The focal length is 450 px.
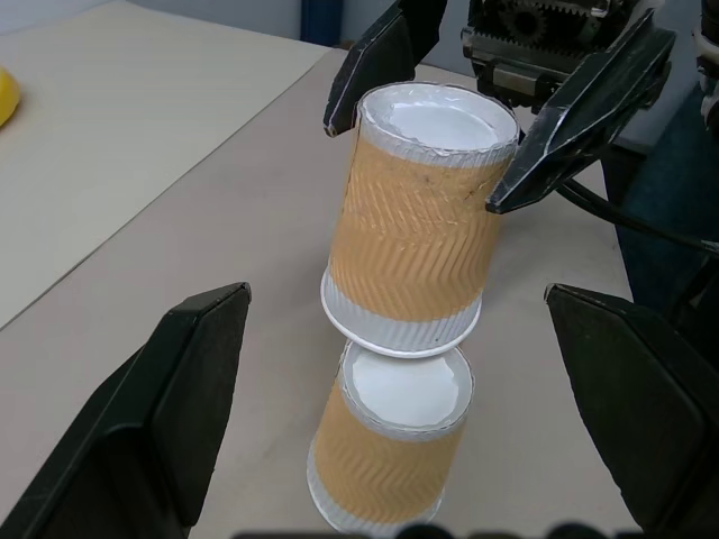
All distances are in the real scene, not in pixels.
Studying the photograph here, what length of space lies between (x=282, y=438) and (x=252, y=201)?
21.9 centimetres

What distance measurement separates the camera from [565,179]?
125 mm

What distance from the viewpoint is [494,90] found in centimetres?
18.3

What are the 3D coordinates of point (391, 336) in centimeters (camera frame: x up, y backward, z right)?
(-2.5, -16.6, 1.2)

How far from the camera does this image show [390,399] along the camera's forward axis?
16.5 centimetres

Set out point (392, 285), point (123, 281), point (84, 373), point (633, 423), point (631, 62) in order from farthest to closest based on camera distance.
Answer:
point (123, 281) > point (84, 373) > point (392, 285) > point (631, 62) > point (633, 423)

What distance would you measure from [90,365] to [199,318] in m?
0.22

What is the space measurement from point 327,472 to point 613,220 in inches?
8.43

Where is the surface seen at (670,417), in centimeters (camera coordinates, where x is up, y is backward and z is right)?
(-2.2, -6.4, 4.5)

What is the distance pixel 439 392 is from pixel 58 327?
23.1cm

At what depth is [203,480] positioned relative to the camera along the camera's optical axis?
74 millimetres

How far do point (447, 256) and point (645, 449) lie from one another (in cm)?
8.4

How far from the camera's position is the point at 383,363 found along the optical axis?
17.6 cm

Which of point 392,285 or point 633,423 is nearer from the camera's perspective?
point 633,423

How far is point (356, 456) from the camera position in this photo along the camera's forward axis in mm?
176

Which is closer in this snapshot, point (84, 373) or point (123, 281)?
point (84, 373)

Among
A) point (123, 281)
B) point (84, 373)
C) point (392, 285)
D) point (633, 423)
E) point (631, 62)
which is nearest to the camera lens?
point (633, 423)

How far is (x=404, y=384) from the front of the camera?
0.557ft

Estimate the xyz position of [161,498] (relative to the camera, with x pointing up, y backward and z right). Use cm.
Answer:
(-3.4, -6.4, -2.9)

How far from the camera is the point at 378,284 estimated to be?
0.515ft

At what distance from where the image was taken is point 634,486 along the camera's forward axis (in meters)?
0.07

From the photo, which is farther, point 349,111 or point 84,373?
point 84,373

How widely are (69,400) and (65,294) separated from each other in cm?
8.3
